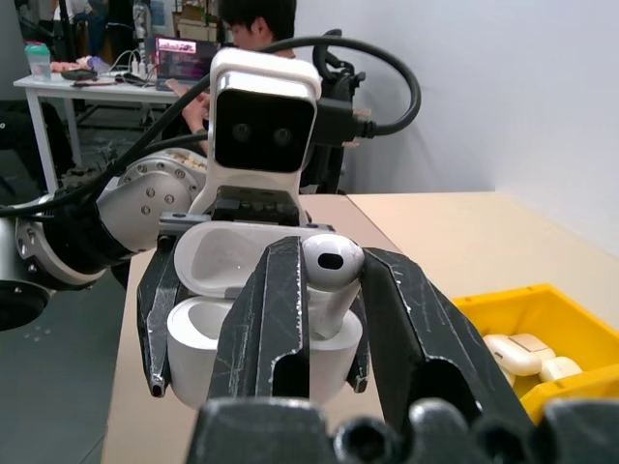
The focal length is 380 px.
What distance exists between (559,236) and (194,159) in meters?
0.739

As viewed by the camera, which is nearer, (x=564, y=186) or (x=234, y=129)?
(x=234, y=129)

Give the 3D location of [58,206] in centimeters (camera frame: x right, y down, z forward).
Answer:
(-15.2, -1.6, 23.7)

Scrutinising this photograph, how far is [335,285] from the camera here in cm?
9.6

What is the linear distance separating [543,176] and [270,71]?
787 mm

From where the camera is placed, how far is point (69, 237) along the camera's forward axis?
24.6 centimetres

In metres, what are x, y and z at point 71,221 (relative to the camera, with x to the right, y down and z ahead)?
(-0.148, -0.006, 0.242)

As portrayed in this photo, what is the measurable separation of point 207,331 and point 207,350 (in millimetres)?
16

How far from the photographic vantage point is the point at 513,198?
0.826 meters

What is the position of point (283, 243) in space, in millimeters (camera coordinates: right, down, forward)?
(-4, 3, 90)

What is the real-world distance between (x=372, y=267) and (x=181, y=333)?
0.174 ft

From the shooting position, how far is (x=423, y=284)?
74mm

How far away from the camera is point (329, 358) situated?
0.355ft

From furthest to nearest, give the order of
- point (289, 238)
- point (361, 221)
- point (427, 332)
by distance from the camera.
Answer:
point (361, 221) > point (289, 238) > point (427, 332)

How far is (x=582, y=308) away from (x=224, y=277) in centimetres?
41.3

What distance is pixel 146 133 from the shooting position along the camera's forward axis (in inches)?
8.17

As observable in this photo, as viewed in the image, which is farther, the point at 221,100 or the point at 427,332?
the point at 221,100

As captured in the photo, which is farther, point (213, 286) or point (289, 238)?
point (213, 286)

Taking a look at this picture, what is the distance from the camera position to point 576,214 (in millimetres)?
699

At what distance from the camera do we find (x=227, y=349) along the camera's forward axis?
0.062m

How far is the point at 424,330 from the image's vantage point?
6.4 cm

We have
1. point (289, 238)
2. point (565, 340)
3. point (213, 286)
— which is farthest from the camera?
point (565, 340)

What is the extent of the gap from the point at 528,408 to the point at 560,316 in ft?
0.507
